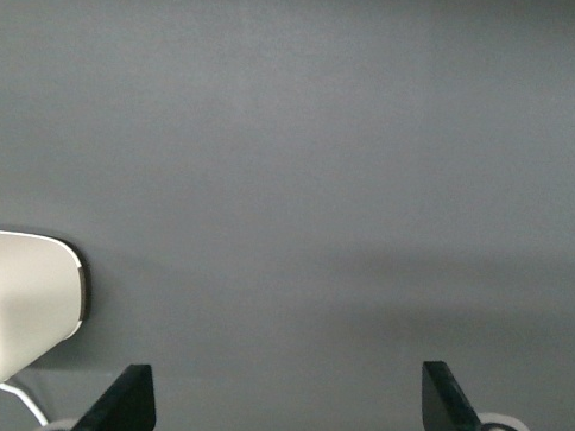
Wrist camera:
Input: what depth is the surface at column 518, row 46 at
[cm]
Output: 50 cm
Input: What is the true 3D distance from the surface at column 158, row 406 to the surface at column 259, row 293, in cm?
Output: 21 cm
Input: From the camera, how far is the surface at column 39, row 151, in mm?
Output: 576 mm
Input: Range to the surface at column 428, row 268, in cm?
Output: 55 cm
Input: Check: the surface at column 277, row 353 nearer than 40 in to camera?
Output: yep
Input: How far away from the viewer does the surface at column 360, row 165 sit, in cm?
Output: 54 cm
